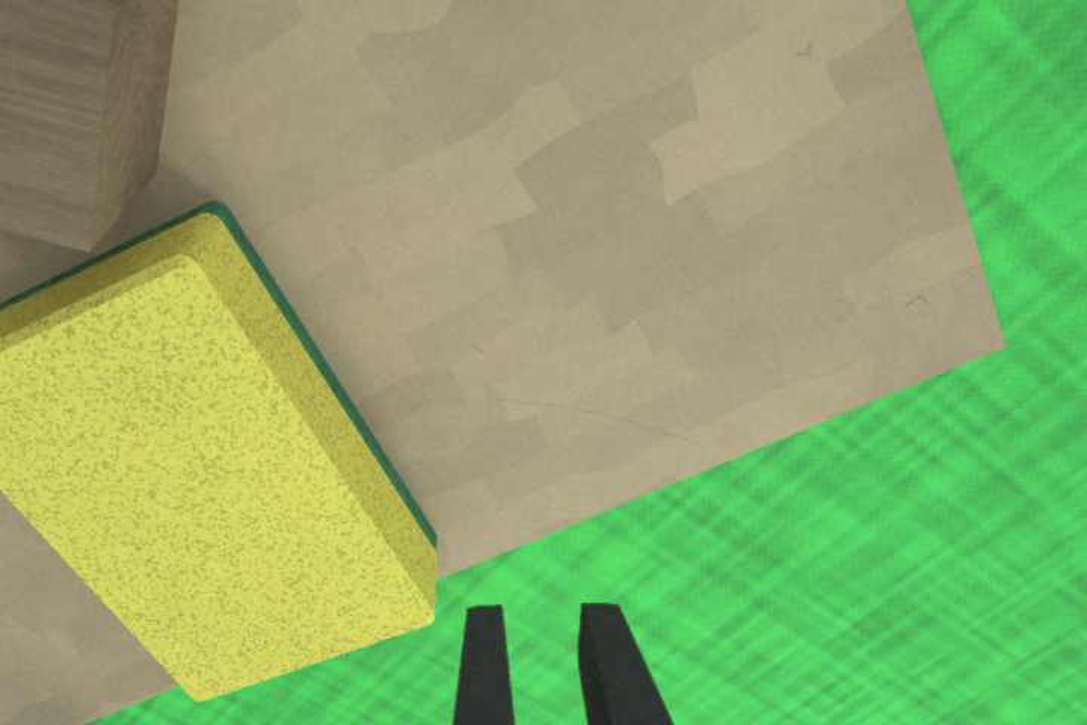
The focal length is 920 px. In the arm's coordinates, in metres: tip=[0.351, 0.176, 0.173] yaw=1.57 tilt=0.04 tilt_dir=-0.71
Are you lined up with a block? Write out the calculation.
Block: at (3, 107)
Going straight down, the gripper lands at: (497, 209)
Gap right in the picture ≈ -0.082 m
Gap up in the picture ≈ 0.034 m
Picture right, in the arm's axes = (cos(yaw), sin(yaw)) = (cos(1.57), sin(1.57)) = (0.001, 1.000)
Picture up, in the arm's axes = (-sin(yaw), cos(yaw)) = (-1.000, 0.001)
Move = gap right × picture right + gap up × picture up = -0.082 × (0.001, 1.000) + 0.034 × (-1.000, 0.001) = (-0.034, -0.082) m
Goal = tip + move = (0.351, 0.176) + (-0.034, -0.082) = (0.317, 0.094) m
Distance to move = √((-0.034)² + (-0.082)²) = 0.089 m
Lined up (within 0.02 m)? 0.089 ≥ 0.02, so no
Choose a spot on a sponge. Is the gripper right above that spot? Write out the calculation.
Sponge: at (190, 456)
Going straight down, the gripper lands at: (497, 209)
Gap right in the picture ≈ -0.066 m
Gap up in the picture ≈ -0.044 m
Picture right, in the arm's axes = (cos(yaw), sin(yaw)) = (cos(1.57), sin(1.57)) = (0.001, 1.000)
Picture up, in the arm's axes = (-sin(yaw), cos(yaw)) = (-1.000, 0.001)
Move = gap right × picture right + gap up × picture up = -0.066 × (0.001, 1.000) + (-0.044) × (-1.000, 0.001) = (0.044, -0.066) m
Goal = tip + move = (0.351, 0.176) + (0.044, -0.066) = (0.395, 0.110) m
Distance to move = √(0.044² + (-0.066)²) = 0.079 m
Lined up (within 0.02 m)? 0.079 ≥ 0.02, so no
